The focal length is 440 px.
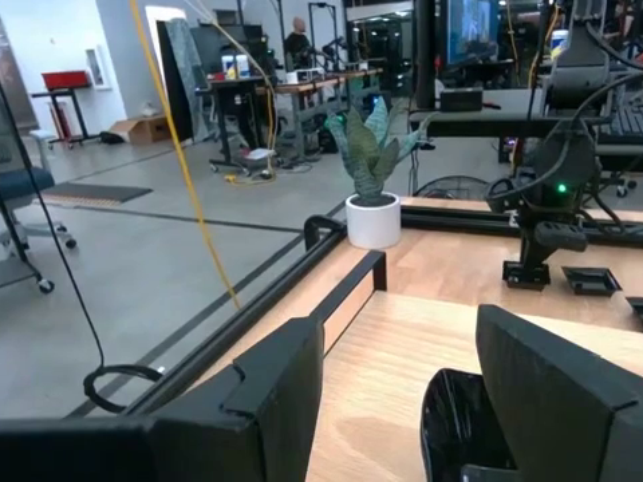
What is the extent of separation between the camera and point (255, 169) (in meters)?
4.767

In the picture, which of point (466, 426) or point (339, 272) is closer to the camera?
point (466, 426)

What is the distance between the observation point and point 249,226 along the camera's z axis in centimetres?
332.0

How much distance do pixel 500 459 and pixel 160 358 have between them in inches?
77.45

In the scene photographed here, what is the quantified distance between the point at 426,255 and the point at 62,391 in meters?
1.726

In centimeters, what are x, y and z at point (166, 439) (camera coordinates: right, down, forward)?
(-1.3, 1.7, 3.9)

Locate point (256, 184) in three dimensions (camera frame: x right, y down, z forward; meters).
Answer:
(-0.637, -0.567, 4.410)

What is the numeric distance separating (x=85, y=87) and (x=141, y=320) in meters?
5.128

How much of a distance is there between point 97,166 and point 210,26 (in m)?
2.248

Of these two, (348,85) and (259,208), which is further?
(348,85)

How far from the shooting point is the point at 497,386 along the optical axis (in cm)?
9.0

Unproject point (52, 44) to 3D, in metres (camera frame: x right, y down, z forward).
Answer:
(-3.457, -2.537, 5.873)

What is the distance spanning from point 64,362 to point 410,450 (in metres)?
2.177

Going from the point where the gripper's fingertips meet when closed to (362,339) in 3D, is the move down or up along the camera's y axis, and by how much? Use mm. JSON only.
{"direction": "down", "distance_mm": 41}

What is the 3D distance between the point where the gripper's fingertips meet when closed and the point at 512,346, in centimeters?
3.2

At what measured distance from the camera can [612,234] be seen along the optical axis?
2.176ft

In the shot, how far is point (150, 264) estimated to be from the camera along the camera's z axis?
9.419ft

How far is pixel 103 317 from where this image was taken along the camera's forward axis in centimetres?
230.4

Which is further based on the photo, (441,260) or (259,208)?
(259,208)

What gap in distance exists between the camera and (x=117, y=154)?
5.964 meters

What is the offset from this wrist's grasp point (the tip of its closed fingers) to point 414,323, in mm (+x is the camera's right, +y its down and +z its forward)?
(42, 34, 170)

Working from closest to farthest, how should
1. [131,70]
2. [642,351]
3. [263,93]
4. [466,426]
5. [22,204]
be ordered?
[466,426], [642,351], [22,204], [263,93], [131,70]

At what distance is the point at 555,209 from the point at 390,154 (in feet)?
0.876

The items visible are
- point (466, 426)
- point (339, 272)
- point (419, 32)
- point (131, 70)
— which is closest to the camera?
point (466, 426)

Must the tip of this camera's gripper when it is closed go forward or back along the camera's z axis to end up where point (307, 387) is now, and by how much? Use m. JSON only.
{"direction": "back", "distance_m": 0.022}

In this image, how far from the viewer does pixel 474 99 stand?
3.705ft

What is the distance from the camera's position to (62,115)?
623.8cm
